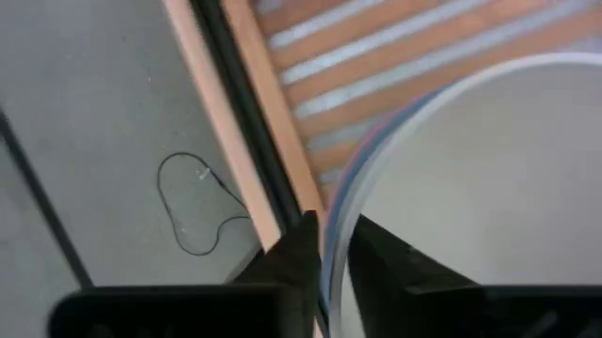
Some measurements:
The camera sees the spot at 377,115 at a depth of 9 in.
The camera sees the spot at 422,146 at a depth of 5 in.
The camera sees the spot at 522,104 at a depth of 4 in.
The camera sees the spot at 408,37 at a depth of 8 in.
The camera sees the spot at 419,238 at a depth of 5 in.
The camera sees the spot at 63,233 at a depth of 51 in.
